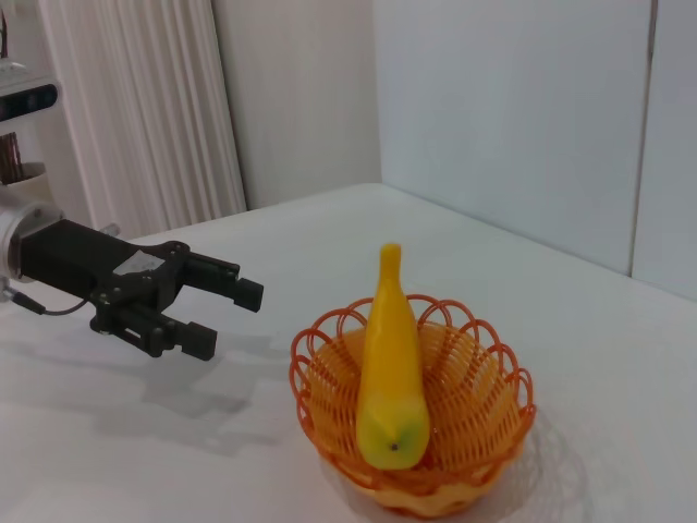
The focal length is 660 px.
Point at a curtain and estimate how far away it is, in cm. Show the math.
Location: (143, 110)
Edges: (67, 121), (226, 94)
Size in the image = √((226 − 67)² + (121 − 94)²) = 161 px
Real size ≈ 40.2 cm
Distance from the camera = focal length × real size ÷ size in the image = 660 × 40.2 ÷ 161 = 164.8 cm
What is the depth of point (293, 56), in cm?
134.5
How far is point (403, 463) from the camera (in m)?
0.309
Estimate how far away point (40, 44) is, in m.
1.605
